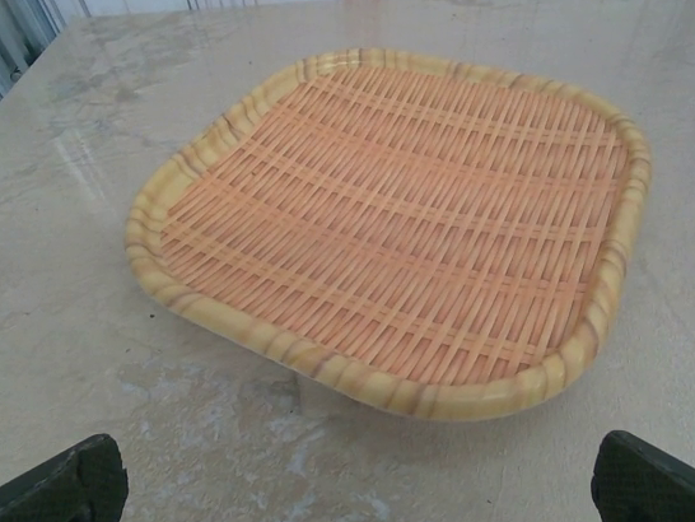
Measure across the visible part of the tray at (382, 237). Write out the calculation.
Physical span ≈ 19.7 cm
Opposite edges: (167, 161), (621, 287)
Apparent span = √((621 - 167)² + (287 - 161)²) = 471 px
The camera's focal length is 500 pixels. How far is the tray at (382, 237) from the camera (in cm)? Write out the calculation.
Distance = focal length × physical span / apparent span = 500 × 19.7 / 471 = 20.9 cm
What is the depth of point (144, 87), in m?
0.330
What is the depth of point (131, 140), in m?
0.291
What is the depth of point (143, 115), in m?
0.308
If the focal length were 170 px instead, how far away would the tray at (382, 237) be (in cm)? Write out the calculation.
Distance = focal length × physical span / apparent span = 170 × 19.7 / 471 = 7.1 cm
